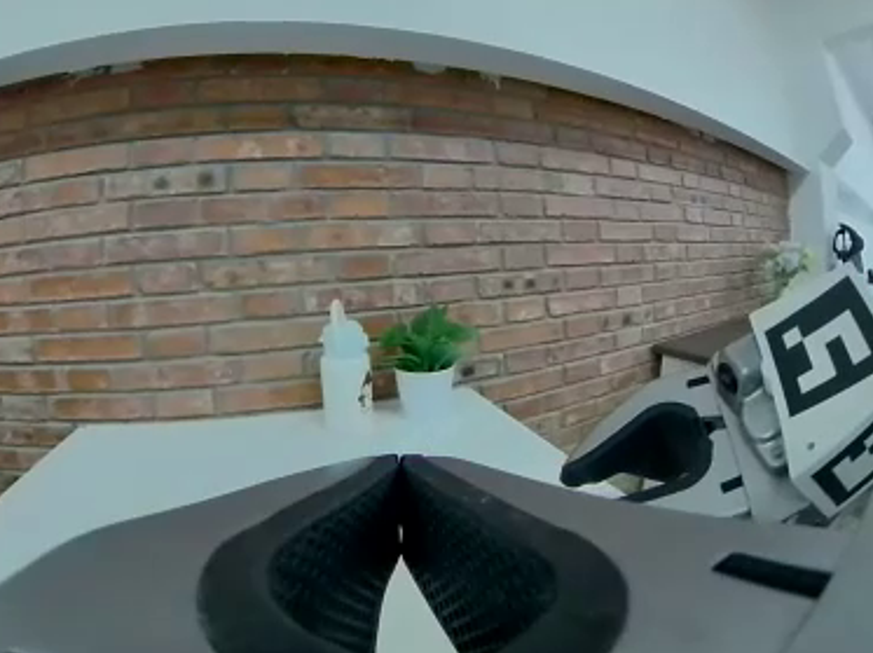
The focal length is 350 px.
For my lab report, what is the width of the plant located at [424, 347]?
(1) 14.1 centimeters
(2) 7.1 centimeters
1
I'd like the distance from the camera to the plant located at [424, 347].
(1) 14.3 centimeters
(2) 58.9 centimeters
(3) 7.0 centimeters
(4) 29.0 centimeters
2
